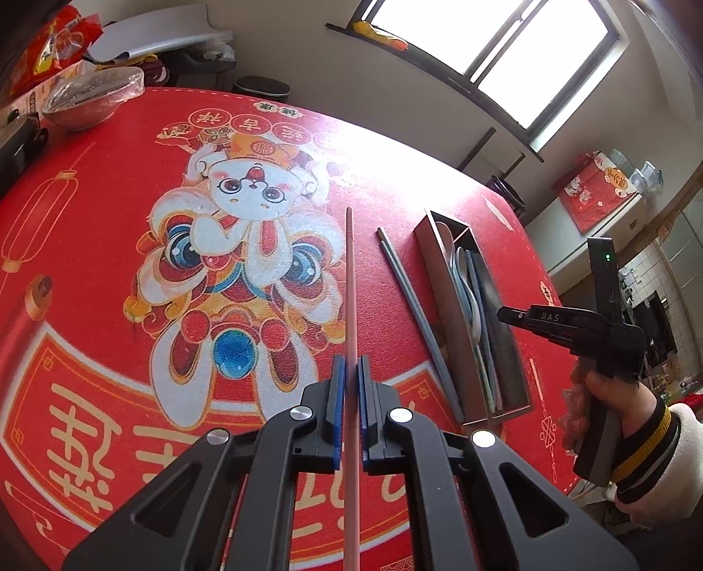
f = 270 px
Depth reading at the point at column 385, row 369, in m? 0.237
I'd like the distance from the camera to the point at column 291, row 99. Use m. 0.980
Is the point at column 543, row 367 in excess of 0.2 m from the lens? yes
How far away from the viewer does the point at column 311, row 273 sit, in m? 0.258
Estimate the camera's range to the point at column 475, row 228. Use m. 0.489
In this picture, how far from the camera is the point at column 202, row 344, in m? 0.179
